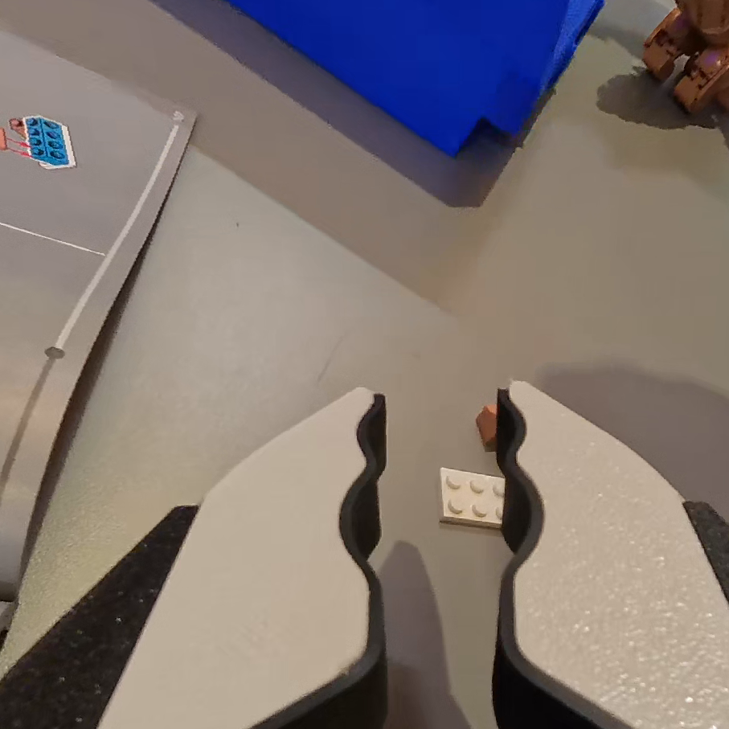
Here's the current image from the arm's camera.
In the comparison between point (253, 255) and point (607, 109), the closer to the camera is point (253, 255).
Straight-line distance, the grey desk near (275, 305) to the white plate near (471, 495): 3.3 inches.
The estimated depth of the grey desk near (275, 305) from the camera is 8.3 inches.
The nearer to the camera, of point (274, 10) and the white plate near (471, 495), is the white plate near (471, 495).
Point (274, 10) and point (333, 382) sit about 6.9 inches from each other.
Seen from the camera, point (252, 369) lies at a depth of 7.6 inches.
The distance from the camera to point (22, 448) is 5.1 inches.
